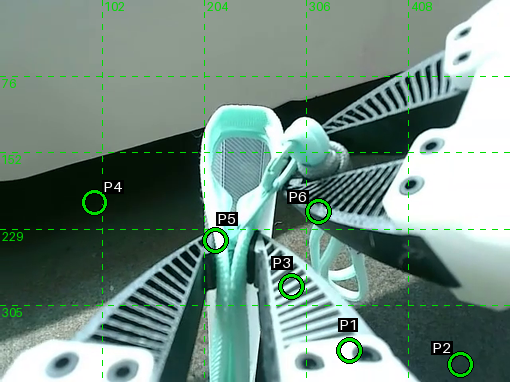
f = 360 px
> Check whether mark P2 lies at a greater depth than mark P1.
Yes
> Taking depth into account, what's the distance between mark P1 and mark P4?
0.376 metres
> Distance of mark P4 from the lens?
I'd estimate 0.400 metres.
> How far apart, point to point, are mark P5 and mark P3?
About 0.044 metres, straight-line.
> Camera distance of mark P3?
Somewhere near 0.102 metres.
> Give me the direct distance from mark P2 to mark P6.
Estimated: 0.247 metres.
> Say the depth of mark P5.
0.138 metres, roughly.
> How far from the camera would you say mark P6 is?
Roughly 0.129 metres from the viewpoint.
